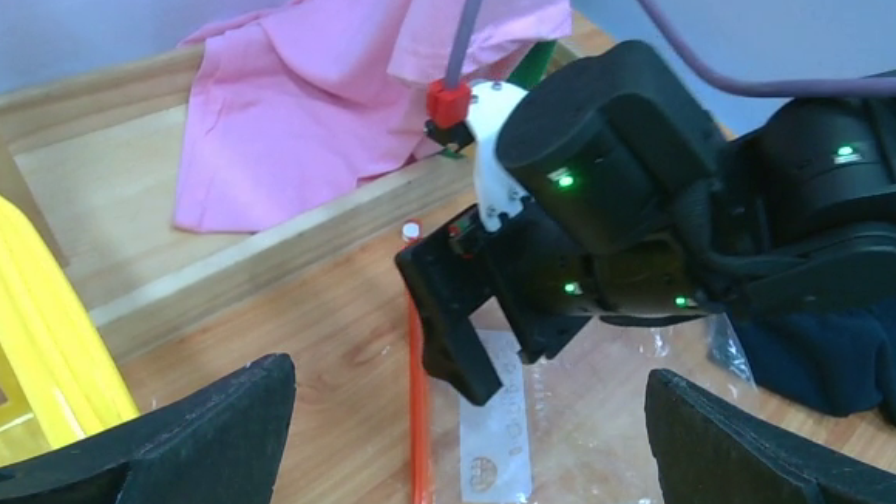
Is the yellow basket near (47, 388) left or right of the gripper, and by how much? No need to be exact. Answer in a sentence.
The horizontal offset in the image from the tool tip to the yellow basket near (47, 388) is 12 centimeters left.

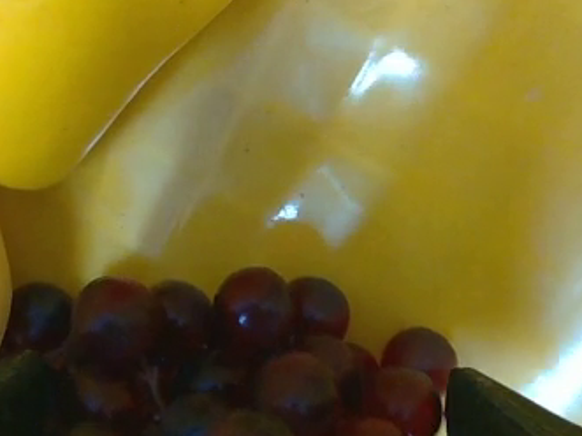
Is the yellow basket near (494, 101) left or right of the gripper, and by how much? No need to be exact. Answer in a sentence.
The horizontal offset in the image from the tool tip to the yellow basket near (494, 101) is 5 centimeters right.

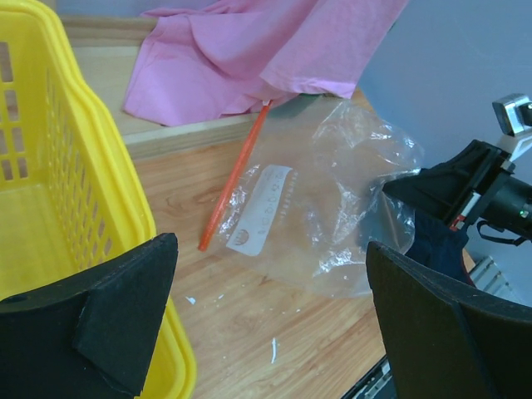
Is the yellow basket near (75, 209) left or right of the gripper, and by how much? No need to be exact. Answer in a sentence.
The horizontal offset in the image from the tool tip to the yellow basket near (75, 209) is 19 centimeters left.

